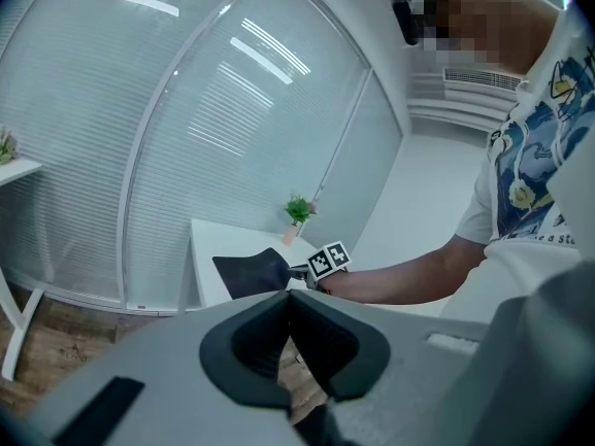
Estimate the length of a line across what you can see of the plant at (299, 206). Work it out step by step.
True size ≈ 16.9 cm
Endpoints: (293, 195), (307, 220)
Apparent size = √((307 − 293)² + (220 − 195)²) = 29 px
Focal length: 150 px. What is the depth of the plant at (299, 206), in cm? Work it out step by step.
Distance = focal length × true size ÷ apparent size = 150 × 16.9 ÷ 29 = 87.4 cm
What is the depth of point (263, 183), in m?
0.908
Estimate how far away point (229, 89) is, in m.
0.610
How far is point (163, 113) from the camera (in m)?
0.494
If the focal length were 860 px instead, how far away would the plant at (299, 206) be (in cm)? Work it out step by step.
Distance = focal length × true size ÷ apparent size = 860 × 16.9 ÷ 29 = 501.2 cm
